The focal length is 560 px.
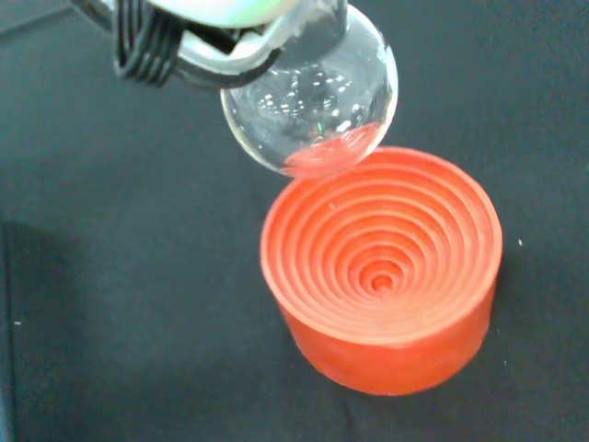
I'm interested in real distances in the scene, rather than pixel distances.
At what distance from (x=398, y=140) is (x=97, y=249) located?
0.596ft

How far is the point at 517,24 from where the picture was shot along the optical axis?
1.189 ft

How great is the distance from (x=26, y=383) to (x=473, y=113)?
276mm

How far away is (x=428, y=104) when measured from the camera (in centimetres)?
33.6

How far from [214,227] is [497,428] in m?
0.17

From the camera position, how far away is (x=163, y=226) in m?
0.32

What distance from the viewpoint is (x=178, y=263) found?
0.30m

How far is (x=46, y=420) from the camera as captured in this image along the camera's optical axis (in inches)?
10.30

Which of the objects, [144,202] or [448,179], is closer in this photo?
[448,179]

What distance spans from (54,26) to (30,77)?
6.6cm

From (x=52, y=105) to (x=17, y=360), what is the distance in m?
0.20

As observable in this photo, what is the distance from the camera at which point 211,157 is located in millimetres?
344

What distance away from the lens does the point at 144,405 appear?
25.7 centimetres

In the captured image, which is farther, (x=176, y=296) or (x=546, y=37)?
(x=546, y=37)

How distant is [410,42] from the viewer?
0.37 meters

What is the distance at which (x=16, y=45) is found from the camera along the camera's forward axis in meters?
0.46

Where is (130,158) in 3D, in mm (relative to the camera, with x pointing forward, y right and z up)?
(356, -105, 40)

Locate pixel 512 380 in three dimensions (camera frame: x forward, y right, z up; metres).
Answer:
(0.234, 0.089, -0.066)

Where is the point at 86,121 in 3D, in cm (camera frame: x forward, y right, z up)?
(38.7, -14.4, 6.9)

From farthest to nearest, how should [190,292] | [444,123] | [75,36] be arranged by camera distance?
[75,36], [444,123], [190,292]

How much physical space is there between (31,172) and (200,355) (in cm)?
18.6

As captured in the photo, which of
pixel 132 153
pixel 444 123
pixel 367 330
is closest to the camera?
pixel 367 330
